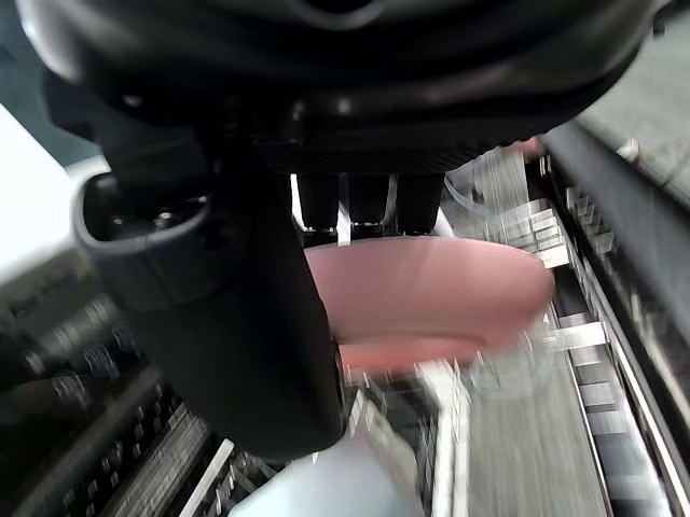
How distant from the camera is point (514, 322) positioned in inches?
4.19

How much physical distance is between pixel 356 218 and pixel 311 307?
0.083 metres

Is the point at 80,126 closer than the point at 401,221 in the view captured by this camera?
Yes

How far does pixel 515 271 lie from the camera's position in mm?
101

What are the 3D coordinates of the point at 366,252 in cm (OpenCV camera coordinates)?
(0.4, -0.3, 10.1)

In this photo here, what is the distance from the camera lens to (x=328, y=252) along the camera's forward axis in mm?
101

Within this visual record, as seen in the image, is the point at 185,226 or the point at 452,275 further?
the point at 452,275

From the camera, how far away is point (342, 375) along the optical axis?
0.093 metres

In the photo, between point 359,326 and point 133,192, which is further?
point 359,326

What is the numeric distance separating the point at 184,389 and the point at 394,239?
6.7cm

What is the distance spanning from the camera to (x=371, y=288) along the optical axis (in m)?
0.101

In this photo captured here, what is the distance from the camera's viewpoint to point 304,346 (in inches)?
2.52

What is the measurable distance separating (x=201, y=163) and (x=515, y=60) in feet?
0.155

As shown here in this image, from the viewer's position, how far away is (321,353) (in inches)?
2.73

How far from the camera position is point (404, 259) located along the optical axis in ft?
0.330

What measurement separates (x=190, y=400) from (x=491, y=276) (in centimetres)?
8.6

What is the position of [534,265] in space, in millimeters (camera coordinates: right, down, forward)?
(58, 1, 103)

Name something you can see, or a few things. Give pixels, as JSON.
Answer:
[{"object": "cup", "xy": [333, 485]}]
